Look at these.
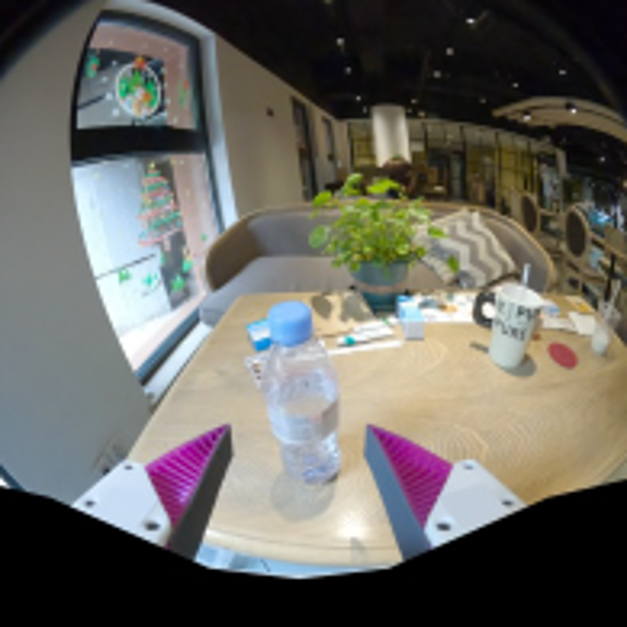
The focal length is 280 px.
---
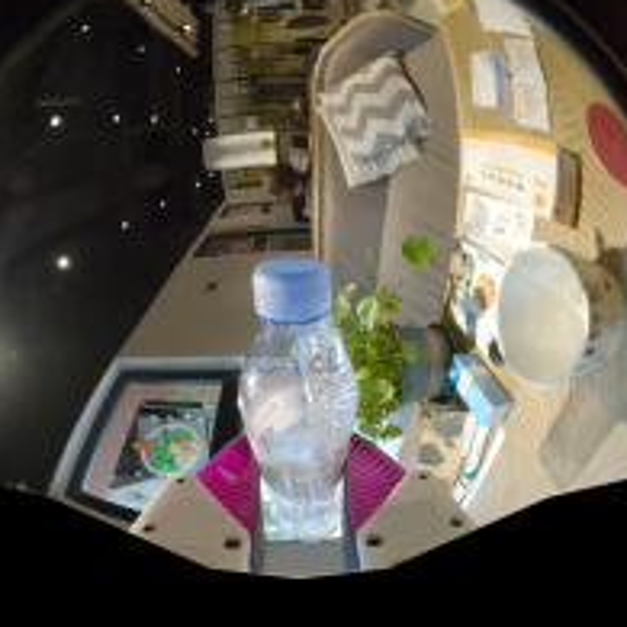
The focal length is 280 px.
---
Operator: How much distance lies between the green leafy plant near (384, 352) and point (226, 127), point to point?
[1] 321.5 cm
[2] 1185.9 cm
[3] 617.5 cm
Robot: 3
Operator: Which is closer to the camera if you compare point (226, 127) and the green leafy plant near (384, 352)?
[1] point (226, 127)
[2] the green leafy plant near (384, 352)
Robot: 2
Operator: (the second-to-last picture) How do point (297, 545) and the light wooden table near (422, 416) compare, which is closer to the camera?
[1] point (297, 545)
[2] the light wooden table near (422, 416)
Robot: 1
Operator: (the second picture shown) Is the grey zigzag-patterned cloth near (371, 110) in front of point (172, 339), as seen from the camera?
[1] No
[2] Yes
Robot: 2
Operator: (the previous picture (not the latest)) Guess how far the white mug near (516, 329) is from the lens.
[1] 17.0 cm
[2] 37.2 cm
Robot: 2
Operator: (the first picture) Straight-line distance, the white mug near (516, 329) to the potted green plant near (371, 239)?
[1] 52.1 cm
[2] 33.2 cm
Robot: 2
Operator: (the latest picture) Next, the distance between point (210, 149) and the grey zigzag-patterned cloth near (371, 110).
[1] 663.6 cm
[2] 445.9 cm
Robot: 2
